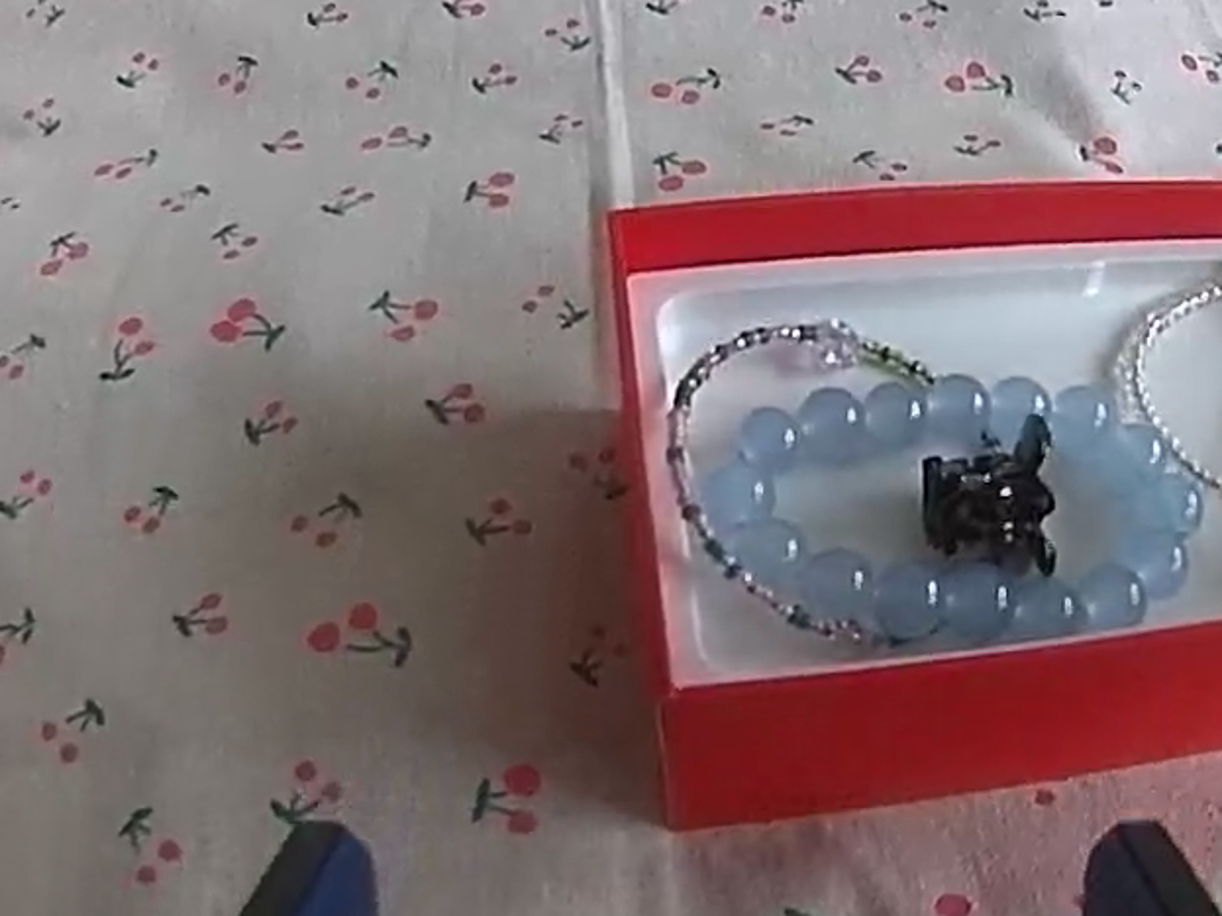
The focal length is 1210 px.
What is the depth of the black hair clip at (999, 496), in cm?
18.7
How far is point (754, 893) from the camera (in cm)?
19.2
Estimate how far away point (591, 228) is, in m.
0.273
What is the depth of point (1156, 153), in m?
0.299
